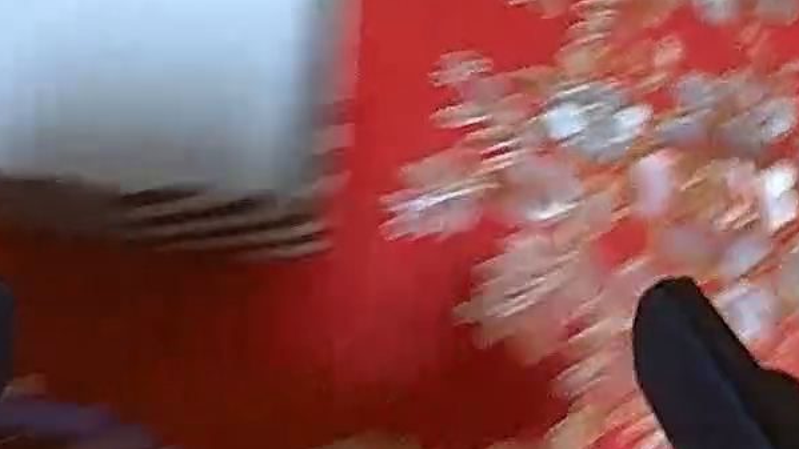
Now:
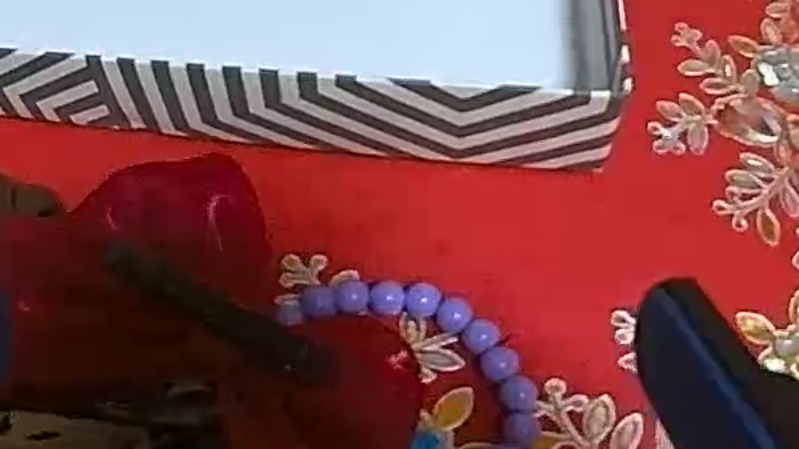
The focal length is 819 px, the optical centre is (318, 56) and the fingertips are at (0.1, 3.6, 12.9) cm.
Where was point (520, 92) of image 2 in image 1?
[183, 195]
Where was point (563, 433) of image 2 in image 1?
out of view
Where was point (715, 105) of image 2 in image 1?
[481, 168]
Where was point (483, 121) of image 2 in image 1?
[145, 219]
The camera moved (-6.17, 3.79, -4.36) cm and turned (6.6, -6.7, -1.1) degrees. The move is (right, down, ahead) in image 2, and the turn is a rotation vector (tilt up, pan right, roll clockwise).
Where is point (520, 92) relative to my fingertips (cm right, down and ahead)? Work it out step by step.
In image 1: (183, 195)
Lens distortion: small
Without the rotation = (183, 195) rotated by (-6.6, 6.7, 1.1) degrees = (274, 290)
Parallax in x = 274 - 520 = -246 px
Pixels from centre = 274 - 318 = -44 px
Depth = (focal length × move right - pixels from centre × move ahead) / parallax = (819 × (-6.17) - (-44) × (-4.36)) / (-246) = (-5053.23 - 191.84) / (-246) = -5245.07 / (-246) = 21.3 cm
Right of the camera ≈ 5.4 cm
Down from the camera ≈ 1.0 cm
From the fingertips = (right, down, depth) - fingertips = (5.4, 1.0, 21.3) - (0.1, 3.6, 12.9) = (5.3, -2.6, 8.4) cm
Between the fingers? no
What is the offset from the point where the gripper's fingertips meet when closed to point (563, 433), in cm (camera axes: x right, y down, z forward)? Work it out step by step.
In image 1: out of view, so can't triangulate
Estimated depth ≈ 17.9 cm
Right of the camera ≈ 6.0 cm
Down from the camera ≈ 9.3 cm
From the fingertips = (right, down, depth) - fingertips = (6.0, 9.3, 17.9) - (0.1, 3.6, 12.9) = (5.9, 5.7, 5.0) cm
Between the fingers? no
